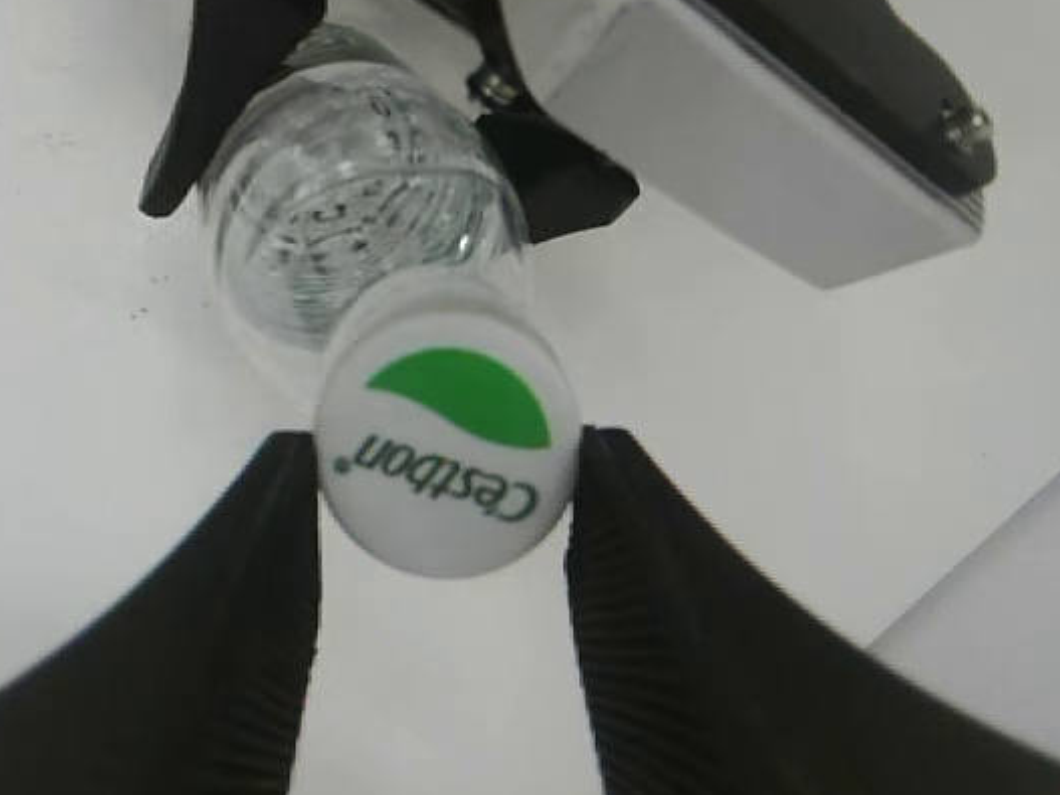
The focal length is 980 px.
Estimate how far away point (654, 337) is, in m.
0.343
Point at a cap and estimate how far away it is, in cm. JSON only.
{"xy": [445, 437], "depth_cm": 11.2}
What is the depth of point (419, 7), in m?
0.277
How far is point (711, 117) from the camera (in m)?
0.124
